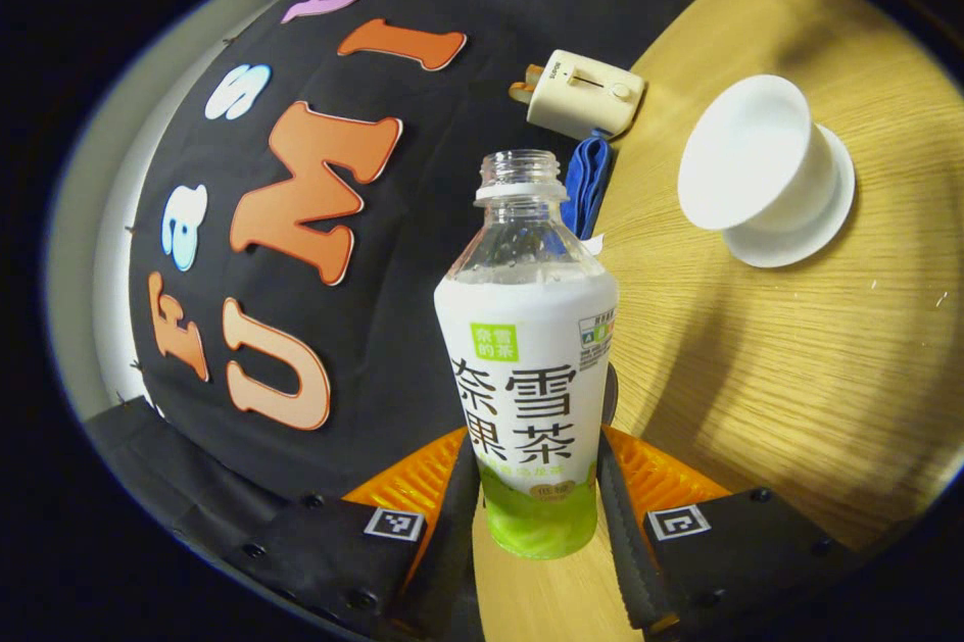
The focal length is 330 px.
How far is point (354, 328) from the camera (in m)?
0.512
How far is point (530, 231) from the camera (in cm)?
9.3
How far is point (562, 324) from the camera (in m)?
0.084
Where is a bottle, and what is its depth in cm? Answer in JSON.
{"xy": [526, 295], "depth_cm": 8.2}
